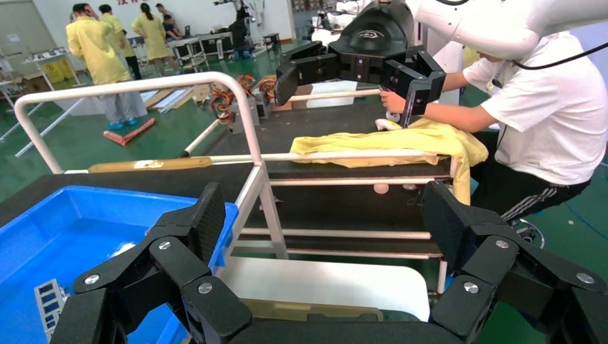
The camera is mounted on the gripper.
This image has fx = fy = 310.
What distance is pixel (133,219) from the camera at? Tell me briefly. Around 63.2 cm.
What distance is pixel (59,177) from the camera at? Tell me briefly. Around 96.4 cm.
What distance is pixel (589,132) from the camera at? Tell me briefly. Around 95.4 cm.
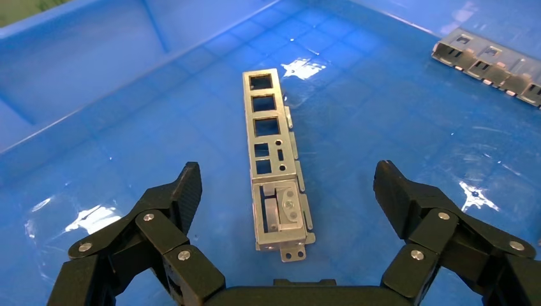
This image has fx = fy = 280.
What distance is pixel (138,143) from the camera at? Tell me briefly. Around 23.4 cm.
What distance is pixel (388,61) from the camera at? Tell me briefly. Around 26.3 cm.
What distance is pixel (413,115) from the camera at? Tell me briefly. Around 22.6 cm.
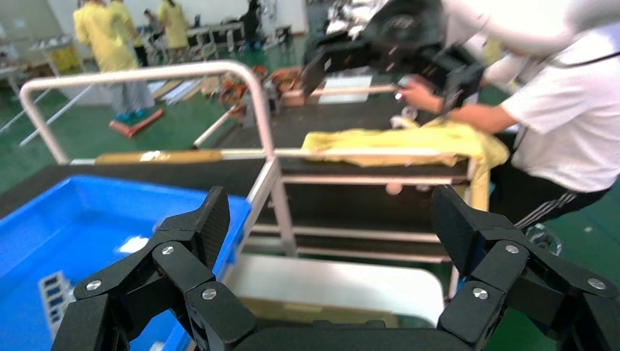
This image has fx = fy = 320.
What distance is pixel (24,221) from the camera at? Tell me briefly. Around 54.6 cm.
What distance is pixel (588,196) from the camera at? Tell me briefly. Around 105.9 cm.
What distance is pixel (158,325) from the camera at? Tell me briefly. Around 42.5 cm.
